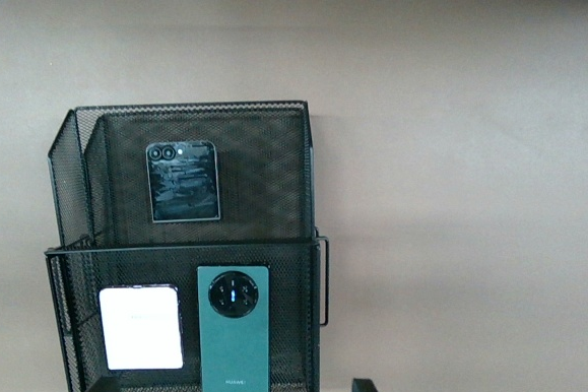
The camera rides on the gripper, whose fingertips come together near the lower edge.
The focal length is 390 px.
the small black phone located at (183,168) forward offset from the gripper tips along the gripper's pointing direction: 310 millimeters
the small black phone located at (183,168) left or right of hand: Left
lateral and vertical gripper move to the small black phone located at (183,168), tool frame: Left by 82 millimeters, up by 115 millimeters
